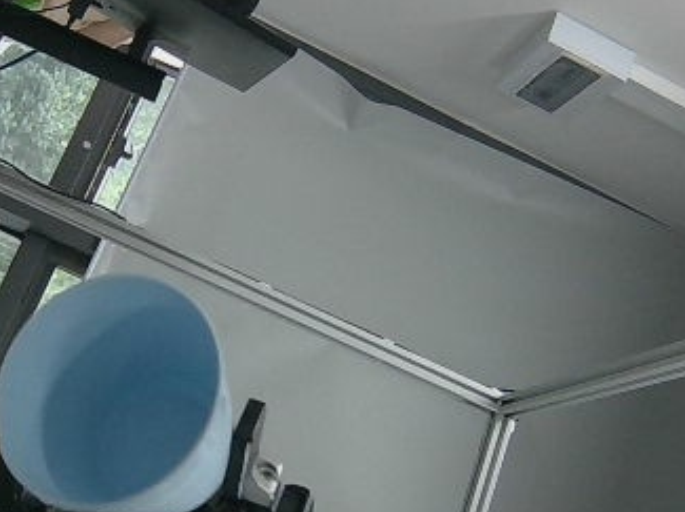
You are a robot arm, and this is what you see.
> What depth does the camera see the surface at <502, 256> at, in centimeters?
318.5 cm
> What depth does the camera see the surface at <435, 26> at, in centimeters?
284.4 cm
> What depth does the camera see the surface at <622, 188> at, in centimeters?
328.0 cm
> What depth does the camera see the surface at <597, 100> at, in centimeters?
287.6 cm
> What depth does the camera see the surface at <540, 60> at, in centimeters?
269.8 cm
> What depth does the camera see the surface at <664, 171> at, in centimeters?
312.5 cm
